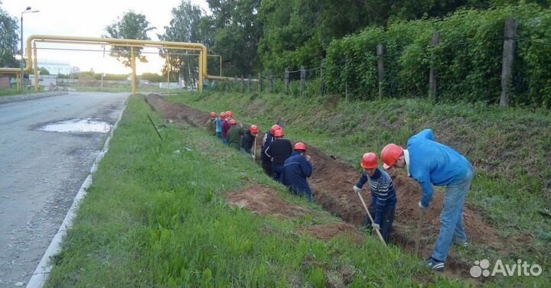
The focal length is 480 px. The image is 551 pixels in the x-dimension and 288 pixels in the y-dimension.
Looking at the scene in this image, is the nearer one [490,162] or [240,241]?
[240,241]

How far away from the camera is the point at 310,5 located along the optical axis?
1065 inches

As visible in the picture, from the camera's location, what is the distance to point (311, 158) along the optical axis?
11773 millimetres

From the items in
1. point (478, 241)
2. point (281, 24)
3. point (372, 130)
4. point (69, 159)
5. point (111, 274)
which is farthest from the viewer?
point (281, 24)

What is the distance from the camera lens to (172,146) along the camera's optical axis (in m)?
11.5

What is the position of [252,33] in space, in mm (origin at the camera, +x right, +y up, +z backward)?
(-2250, 10698, -46250)

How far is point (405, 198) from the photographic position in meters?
8.03

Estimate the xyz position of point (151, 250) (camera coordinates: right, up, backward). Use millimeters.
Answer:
(-1187, -1029, -4609)

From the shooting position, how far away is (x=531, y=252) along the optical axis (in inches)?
220

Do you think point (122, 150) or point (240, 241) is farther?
point (122, 150)

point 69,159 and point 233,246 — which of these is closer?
point 233,246

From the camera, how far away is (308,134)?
1530cm

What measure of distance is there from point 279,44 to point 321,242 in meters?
28.4

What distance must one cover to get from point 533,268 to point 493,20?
6515 mm

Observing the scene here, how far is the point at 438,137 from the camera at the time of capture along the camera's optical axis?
10031 mm

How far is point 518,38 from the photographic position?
31.1ft

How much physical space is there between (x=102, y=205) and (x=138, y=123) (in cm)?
1078

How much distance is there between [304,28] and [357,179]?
2345 cm

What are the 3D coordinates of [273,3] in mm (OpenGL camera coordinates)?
(-144, 10612, -36156)

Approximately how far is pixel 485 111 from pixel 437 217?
386 centimetres

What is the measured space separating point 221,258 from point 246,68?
4566cm

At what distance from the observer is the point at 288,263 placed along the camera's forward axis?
177 inches

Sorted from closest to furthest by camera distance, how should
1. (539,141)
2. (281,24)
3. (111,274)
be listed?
(111,274) < (539,141) < (281,24)
